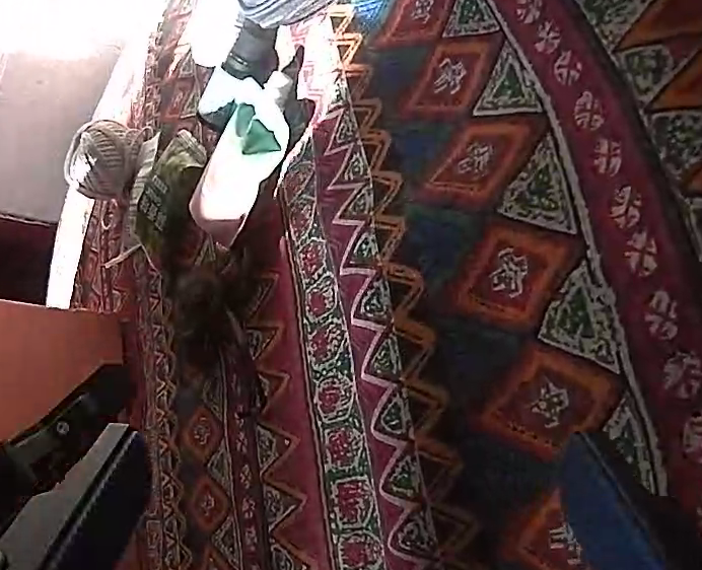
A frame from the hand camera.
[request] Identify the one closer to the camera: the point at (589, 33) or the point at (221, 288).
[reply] the point at (589, 33)
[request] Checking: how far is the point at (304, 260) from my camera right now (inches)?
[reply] 10.4in
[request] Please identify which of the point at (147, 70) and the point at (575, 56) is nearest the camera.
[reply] the point at (575, 56)
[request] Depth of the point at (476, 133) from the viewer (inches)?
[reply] 7.7in
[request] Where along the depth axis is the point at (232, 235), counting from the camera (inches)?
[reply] 11.7in
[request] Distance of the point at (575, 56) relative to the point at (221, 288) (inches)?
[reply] 8.7in
